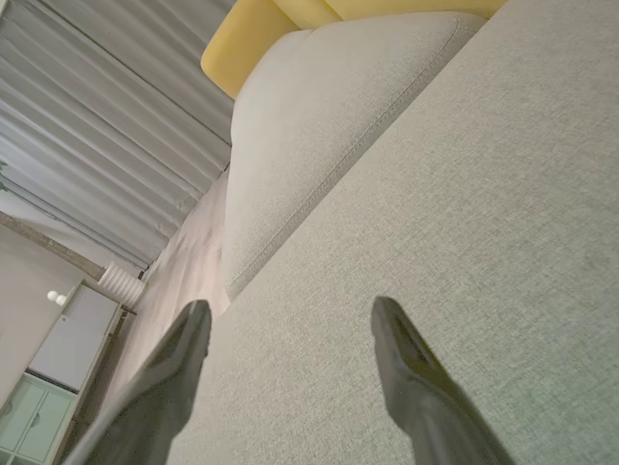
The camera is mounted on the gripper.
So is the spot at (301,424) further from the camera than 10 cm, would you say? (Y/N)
Y
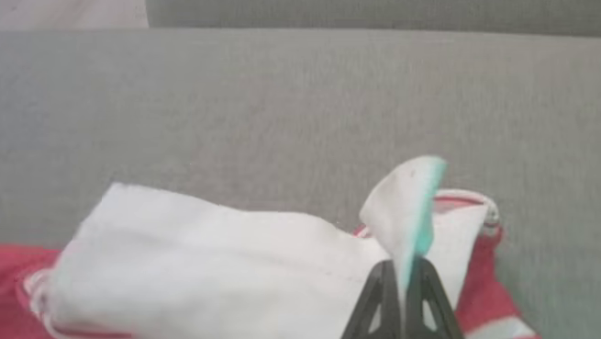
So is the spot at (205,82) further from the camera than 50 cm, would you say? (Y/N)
N
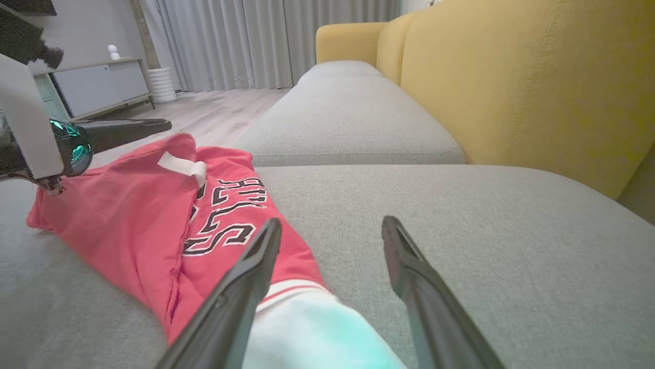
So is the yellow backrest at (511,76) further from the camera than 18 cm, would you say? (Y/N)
Y
